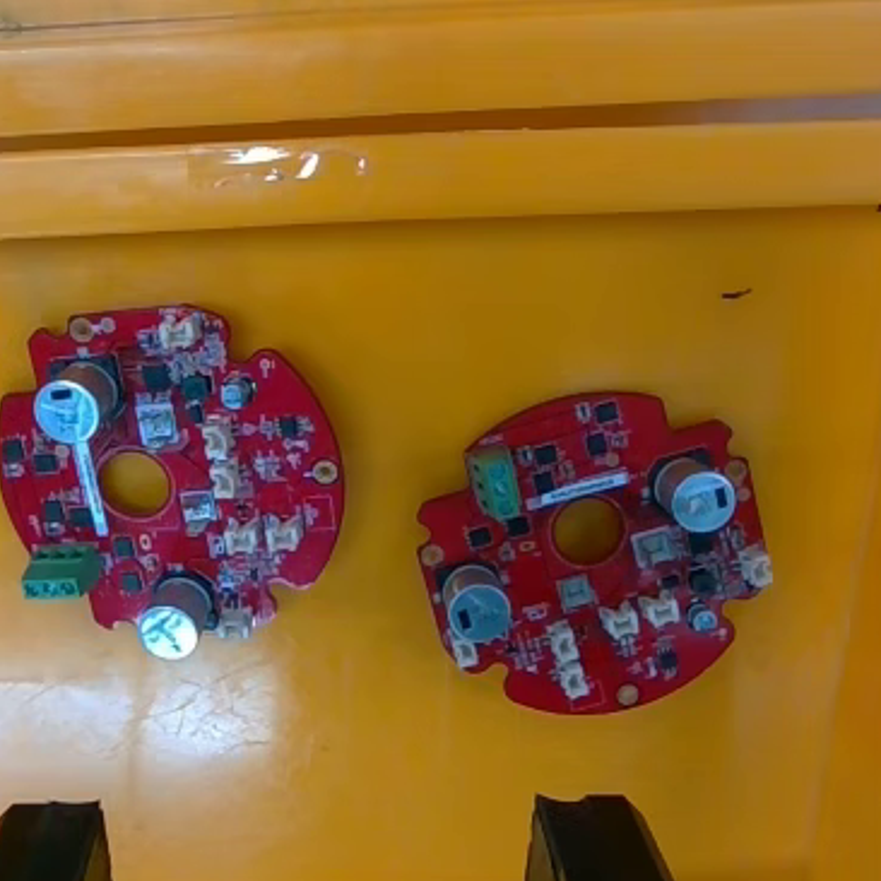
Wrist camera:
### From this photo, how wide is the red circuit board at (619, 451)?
about 3.6 inches

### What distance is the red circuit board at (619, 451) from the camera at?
about 9.9 inches

